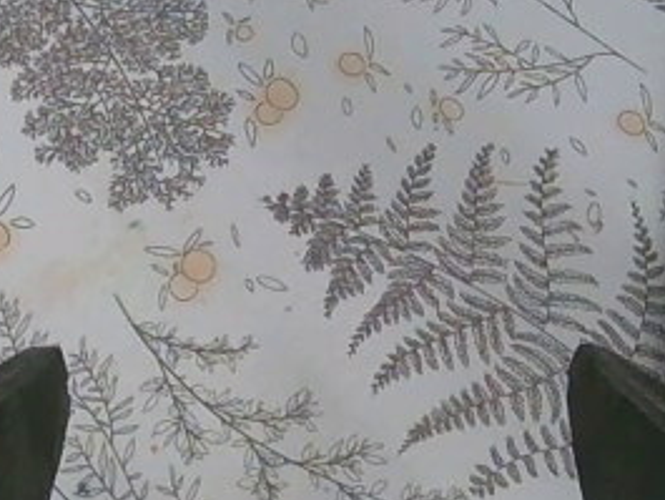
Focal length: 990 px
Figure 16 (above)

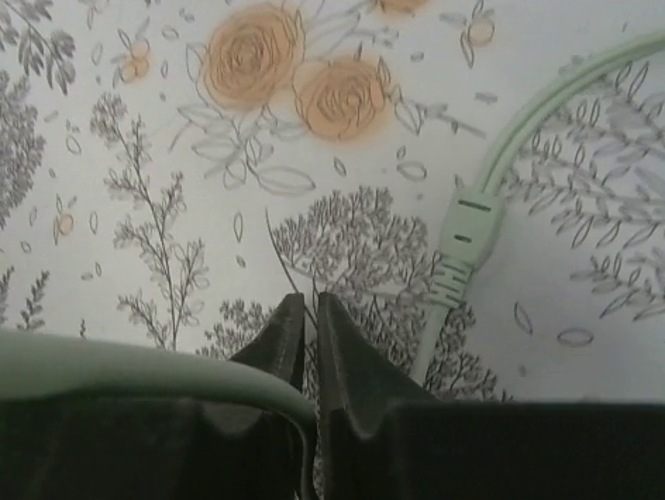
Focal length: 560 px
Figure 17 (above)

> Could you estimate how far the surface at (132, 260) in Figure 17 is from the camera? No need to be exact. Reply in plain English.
Looking through the camera, the surface at (132, 260) in Figure 17 is about 188 millimeters away.
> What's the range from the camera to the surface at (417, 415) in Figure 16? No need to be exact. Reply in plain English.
The range from the camera to the surface at (417, 415) in Figure 16 is 276 millimeters.
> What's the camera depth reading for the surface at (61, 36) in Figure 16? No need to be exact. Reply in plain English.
By my estimate, the surface at (61, 36) in Figure 16 is 309 millimeters from the camera.
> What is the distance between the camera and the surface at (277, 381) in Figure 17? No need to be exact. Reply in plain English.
The surface at (277, 381) in Figure 17 appears at a camera distance of 87 millimeters.
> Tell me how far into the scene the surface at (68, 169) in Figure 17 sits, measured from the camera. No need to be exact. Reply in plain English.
The range from the camera to the surface at (68, 169) in Figure 17 is 209 millimeters.
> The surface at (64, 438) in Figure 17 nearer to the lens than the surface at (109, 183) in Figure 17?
yes
